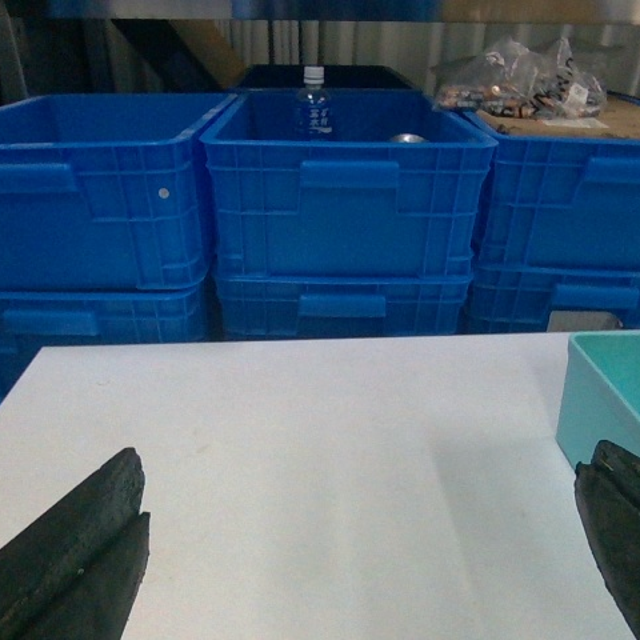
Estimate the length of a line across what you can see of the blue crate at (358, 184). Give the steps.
Real size ≈ 29.0 cm
Edges: (214, 184), (480, 184)
Apparent size = 480 - 214 = 266 px
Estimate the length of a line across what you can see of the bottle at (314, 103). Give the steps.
Real size ≈ 5.3 cm
Edges: (296, 103), (330, 103)
Apparent size = 330 - 296 = 34 px
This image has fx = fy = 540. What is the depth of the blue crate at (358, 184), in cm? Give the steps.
Distance from the camera = focal length · real size / apparent size = 540 · 29.0 / 266 = 58.9 cm
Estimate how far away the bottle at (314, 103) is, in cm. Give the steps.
Distance from the camera = focal length · real size / apparent size = 540 · 5.3 / 34 = 84.2 cm
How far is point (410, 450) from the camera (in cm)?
46.3
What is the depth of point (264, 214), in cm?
59.9
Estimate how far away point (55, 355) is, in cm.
58.7
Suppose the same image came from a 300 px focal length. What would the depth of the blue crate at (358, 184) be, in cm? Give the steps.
Distance from the camera = focal length · real size / apparent size = 300 · 29.0 / 266 = 32.7 cm
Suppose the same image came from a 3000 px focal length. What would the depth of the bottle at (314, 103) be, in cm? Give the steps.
Distance from the camera = focal length · real size / apparent size = 3000 · 5.3 / 34 = 467.6 cm
